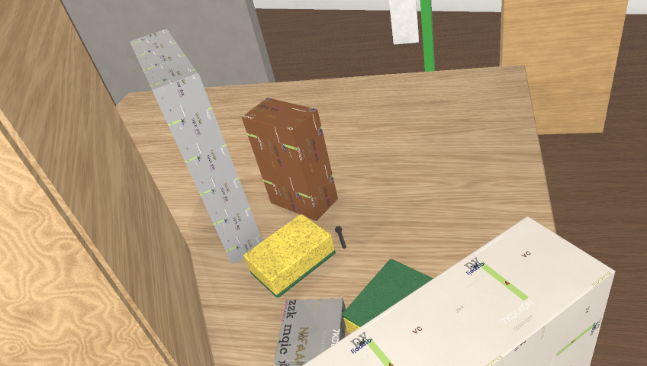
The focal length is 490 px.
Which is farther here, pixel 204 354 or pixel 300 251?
pixel 300 251

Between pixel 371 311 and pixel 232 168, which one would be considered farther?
pixel 232 168

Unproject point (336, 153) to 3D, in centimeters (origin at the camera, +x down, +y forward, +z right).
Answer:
(-5.3, 89.0, 2.3)

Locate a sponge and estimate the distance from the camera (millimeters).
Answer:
(290, 255), 662 millimeters

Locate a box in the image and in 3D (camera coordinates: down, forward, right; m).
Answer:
[291,156], at (-0.037, 0.694, -0.045)

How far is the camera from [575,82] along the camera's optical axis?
1.858 m

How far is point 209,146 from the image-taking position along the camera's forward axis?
0.610 m

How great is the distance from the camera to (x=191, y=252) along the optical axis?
0.760 m

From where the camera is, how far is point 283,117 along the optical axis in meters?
0.686

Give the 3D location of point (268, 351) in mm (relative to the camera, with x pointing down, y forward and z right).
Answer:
(204, 599, -67)

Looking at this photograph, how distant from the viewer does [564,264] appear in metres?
0.246

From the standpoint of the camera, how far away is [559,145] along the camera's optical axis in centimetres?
196.1

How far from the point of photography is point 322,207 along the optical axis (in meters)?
0.762

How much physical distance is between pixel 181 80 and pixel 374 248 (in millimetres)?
341

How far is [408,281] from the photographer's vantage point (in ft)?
1.951

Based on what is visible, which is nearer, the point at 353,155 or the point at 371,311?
the point at 371,311

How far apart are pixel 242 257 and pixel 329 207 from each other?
15.7cm

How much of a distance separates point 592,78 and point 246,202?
165.3 centimetres

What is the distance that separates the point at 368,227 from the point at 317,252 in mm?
97
